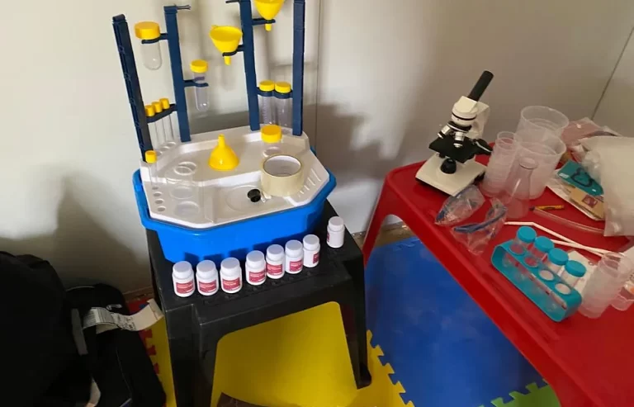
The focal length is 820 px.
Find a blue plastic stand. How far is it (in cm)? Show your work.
Position in the image: (537, 285)
Edges: (493, 251), (574, 312)
Apparent size = √((574 − 493)² + (312 − 251)²) = 101 px
True size ≈ 21.5 cm
Distance = focal length × true size / apparent size = 820 × 21.5 / 101 = 174.6 cm
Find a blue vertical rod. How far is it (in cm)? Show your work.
Position in the image: (132, 82)
Edges: (117, 16), (144, 159)
Apparent size = √((144 − 117)² + (159 − 16)²) = 146 px
True size ≈ 30.5 cm
Distance = focal length × true size / apparent size = 820 × 30.5 / 146 = 171.3 cm
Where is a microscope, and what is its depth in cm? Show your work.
Position in the image: (459, 144)
Edges: (441, 190), (487, 71)
Apparent size = √((487 − 441)² + (190 − 71)²) = 128 px
True size ≈ 30.1 cm
Distance = focal length × true size / apparent size = 820 × 30.1 / 128 = 192.8 cm
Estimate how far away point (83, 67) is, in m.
1.839
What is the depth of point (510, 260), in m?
1.799
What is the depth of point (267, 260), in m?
1.783
